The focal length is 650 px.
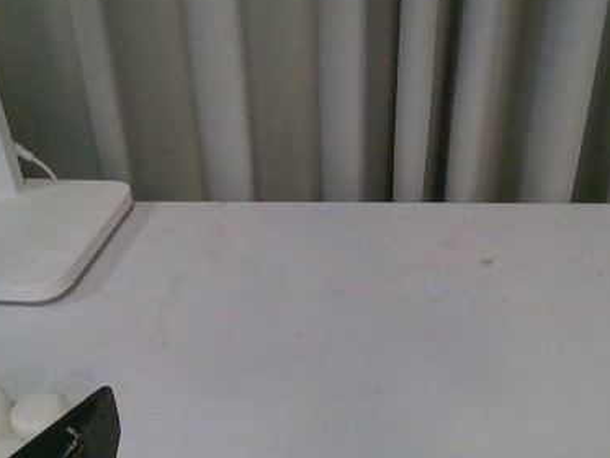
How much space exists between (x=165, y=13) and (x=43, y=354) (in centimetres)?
29.7

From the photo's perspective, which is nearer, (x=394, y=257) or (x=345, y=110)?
(x=394, y=257)

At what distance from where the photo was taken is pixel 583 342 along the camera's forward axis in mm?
379

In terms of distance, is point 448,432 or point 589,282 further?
point 589,282

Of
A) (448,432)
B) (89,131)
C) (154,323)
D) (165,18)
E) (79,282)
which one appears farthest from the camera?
(89,131)

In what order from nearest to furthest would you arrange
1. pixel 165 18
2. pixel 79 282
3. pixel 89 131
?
1. pixel 79 282
2. pixel 165 18
3. pixel 89 131

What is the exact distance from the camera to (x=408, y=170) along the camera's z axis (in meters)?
0.566

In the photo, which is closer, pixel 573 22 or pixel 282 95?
pixel 573 22

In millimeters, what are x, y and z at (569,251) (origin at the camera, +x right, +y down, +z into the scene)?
(193, 16, 469)

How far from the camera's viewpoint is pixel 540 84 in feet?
1.718

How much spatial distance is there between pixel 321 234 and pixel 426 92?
0.484 feet

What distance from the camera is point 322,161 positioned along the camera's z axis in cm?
59.6

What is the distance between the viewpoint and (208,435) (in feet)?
1.067

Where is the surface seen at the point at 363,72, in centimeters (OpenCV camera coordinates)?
(4.9, -12.8, 54.0)

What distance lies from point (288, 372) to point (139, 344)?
0.313 ft

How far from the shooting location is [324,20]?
0.526m

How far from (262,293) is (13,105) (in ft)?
1.055

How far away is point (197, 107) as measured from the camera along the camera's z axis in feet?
1.873

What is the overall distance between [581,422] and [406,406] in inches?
3.49

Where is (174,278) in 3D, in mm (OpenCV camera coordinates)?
(-91, 35, 456)

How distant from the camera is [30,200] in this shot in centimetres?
52.8

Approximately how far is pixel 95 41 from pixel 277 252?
23.1cm

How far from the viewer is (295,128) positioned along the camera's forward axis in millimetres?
590
